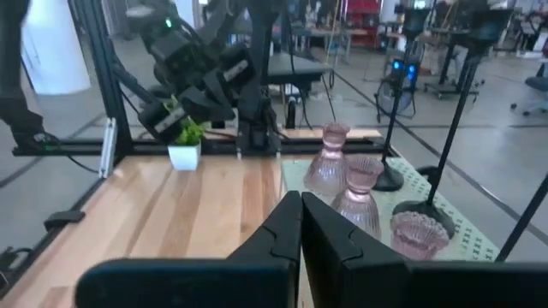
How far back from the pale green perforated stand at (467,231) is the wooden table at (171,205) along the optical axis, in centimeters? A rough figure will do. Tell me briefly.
Just about 23 cm.
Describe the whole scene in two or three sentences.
A black gripper reaches over a wooden tabletop, with pink ribbed glassware standing on a pale green perforated surface to the right. Black robot arms and a small green plant in a white pot are at the far side of the table. Behind them is a cluttered workshop with a grey floor, chairs and equipment.
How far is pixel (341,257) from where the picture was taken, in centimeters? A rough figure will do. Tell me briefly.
Approximately 6 cm.
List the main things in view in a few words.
Gripper, robot arms, wooden table, pink glassware, potted plant, black stands
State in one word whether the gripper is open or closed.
Closed
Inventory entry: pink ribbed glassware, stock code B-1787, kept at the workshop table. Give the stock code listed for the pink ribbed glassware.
B-1787
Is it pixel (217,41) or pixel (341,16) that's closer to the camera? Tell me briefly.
Pixel (217,41) is nearer the lens.
